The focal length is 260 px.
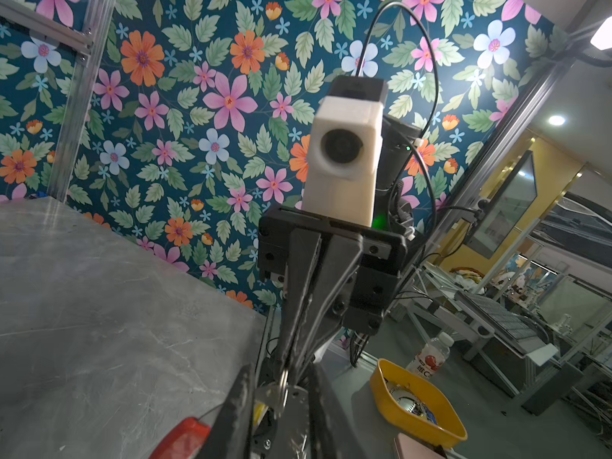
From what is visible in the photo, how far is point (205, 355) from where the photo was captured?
531 millimetres

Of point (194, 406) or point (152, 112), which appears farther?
point (152, 112)

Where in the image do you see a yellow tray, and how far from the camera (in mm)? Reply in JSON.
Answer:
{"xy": [448, 429], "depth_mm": 710}

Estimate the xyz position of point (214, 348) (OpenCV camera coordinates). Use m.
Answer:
(-0.209, 0.250, 0.559)

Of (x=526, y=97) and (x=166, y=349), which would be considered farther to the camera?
(x=526, y=97)

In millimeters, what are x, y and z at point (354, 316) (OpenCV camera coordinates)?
(35, 60, 192)

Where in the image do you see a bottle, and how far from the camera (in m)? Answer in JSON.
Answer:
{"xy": [431, 358], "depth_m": 0.839}

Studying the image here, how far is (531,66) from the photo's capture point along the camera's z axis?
0.642m

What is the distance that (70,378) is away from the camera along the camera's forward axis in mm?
360

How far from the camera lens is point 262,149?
69.0 centimetres

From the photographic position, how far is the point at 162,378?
442mm

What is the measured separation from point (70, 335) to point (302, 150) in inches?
23.98

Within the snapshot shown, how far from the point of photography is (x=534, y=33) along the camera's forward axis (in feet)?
2.049

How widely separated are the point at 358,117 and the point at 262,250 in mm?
106

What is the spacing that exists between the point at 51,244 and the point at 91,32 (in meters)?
0.491

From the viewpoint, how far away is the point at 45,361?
35.9 cm

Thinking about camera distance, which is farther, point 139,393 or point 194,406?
point 194,406

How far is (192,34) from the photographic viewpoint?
2.019 feet

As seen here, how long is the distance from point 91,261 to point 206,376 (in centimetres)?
37.5
